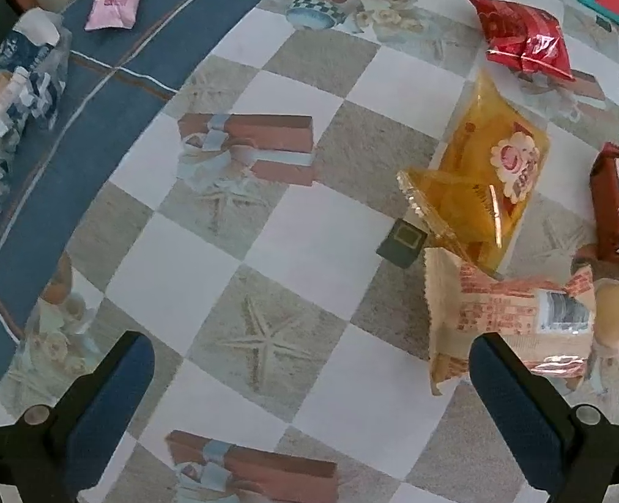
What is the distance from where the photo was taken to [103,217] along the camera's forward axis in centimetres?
21.8

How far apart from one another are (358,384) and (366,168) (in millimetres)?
119

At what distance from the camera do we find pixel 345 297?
7.56 inches

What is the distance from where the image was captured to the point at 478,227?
0.549 feet

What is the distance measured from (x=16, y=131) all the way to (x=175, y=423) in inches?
10.95

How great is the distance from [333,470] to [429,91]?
0.23 meters

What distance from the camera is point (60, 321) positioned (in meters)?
0.20

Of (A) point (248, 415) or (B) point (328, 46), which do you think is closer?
(A) point (248, 415)

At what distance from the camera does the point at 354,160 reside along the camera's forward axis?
214mm

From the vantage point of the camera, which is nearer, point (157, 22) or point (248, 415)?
point (248, 415)

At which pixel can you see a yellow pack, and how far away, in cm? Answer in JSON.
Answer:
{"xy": [489, 175], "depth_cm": 15.8}

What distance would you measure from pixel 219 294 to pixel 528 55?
0.25 meters

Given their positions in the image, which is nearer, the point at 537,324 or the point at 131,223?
the point at 537,324

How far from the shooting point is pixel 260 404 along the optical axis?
0.18 meters

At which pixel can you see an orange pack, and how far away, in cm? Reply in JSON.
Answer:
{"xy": [507, 322], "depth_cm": 13.8}

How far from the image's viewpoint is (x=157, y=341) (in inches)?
7.61

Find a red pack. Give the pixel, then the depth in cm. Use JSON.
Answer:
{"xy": [522, 38], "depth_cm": 19.1}

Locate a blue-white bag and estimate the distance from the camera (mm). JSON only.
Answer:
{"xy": [5, 96], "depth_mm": 231}

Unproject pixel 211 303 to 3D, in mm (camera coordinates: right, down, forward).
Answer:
(-52, 28, 197)

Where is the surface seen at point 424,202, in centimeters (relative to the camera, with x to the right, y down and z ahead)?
(5.4, -2.3, 17.2)

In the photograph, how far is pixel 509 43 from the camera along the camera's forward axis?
7.71 inches
